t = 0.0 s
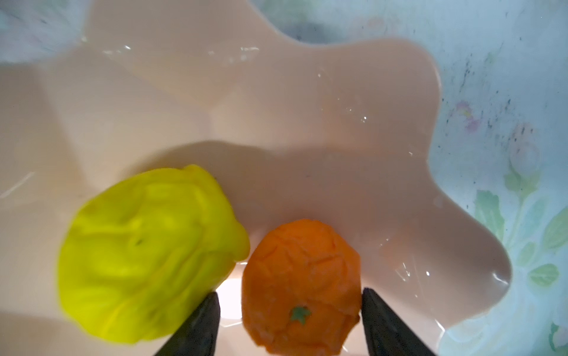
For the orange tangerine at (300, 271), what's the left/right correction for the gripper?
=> Right by 0.6cm.
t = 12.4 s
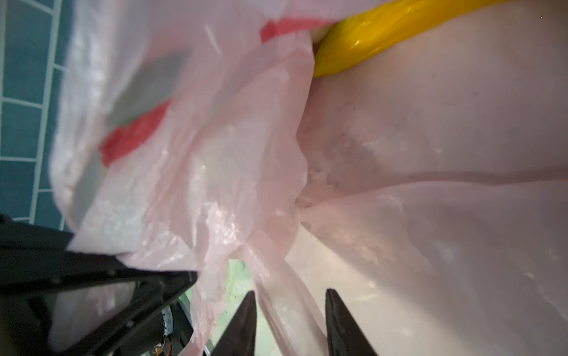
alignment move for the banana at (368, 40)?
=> Right by 5.3cm and up by 10.8cm.
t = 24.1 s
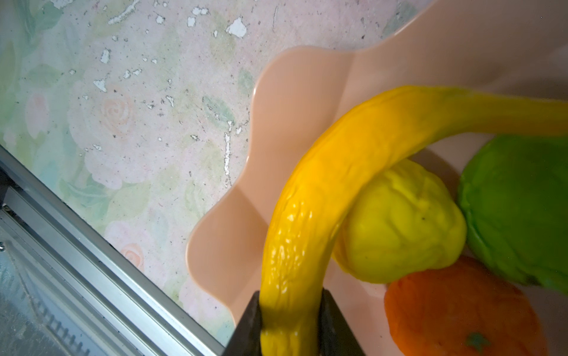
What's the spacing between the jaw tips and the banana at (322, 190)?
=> 5.6cm.
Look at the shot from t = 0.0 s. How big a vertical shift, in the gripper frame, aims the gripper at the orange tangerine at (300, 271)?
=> Up by 1.8cm.
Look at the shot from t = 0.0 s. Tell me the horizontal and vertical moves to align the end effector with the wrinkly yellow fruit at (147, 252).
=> Left by 4.9cm and up by 3.6cm.
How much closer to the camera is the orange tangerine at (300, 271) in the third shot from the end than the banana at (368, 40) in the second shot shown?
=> 4.1cm.
